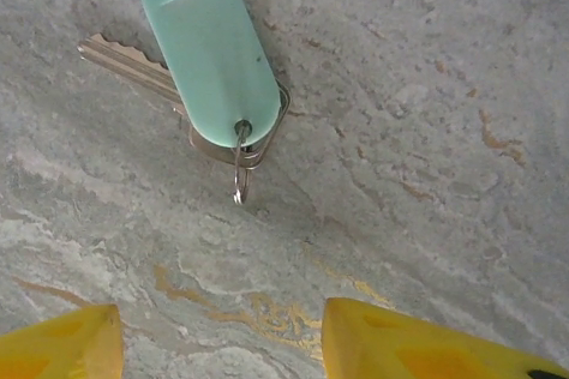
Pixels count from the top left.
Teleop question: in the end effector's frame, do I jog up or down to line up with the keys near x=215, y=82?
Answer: up
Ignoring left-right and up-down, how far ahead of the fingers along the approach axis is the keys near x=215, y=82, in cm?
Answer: 3.6
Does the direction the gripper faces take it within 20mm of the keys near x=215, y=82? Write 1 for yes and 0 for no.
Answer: 0
